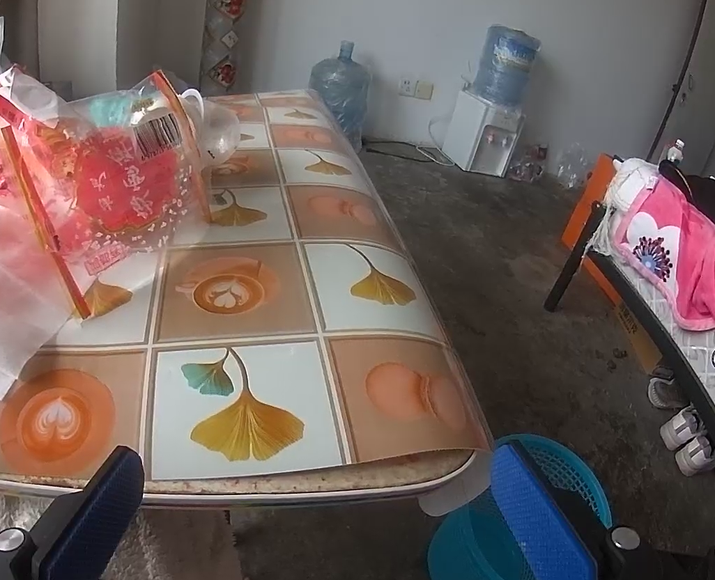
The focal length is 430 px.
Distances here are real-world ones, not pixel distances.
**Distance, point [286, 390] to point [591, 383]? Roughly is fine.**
109 centimetres

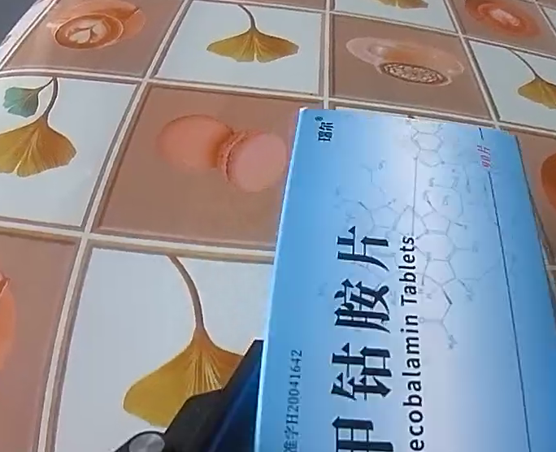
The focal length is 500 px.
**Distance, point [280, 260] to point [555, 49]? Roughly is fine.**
35 centimetres

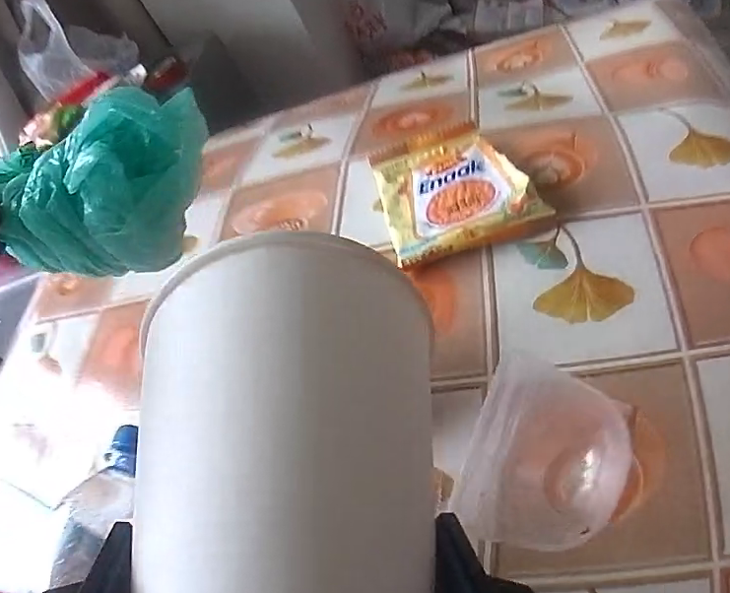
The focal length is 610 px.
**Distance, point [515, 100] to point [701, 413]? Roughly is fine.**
30 centimetres

